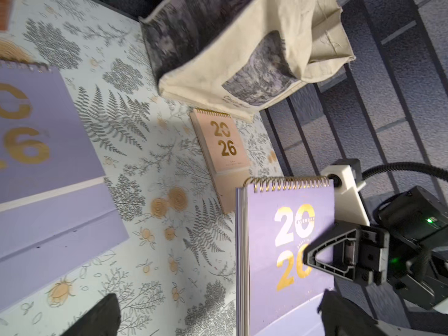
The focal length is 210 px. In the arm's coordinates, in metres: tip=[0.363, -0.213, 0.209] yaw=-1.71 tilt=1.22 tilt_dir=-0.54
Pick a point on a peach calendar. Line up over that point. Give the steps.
Peach calendar: at (224, 153)
Where the gripper would land: (77, 315)
Gap right in the image ≈ 0.193 m
Gap up in the image ≈ 0.300 m
Image right, in the arm's axes = (cos(yaw), sin(yaw)) = (cos(-1.71), sin(-1.71)) = (-0.139, -0.990)
Image up, in the arm's axes = (-sin(yaw), cos(yaw)) = (0.990, -0.139)
Move = gap right × image right + gap up × image up = 0.193 × (-0.139, -0.990) + 0.300 × (0.990, -0.139) = (0.270, -0.233) m
Target = tip + move = (0.363, -0.213) + (0.270, -0.233) = (0.633, -0.446) m
Length of the move = √(0.270² + (-0.233)²) = 0.357 m
Lined up before moving (within 0.02 m)? 0.357 ≥ 0.02, so no
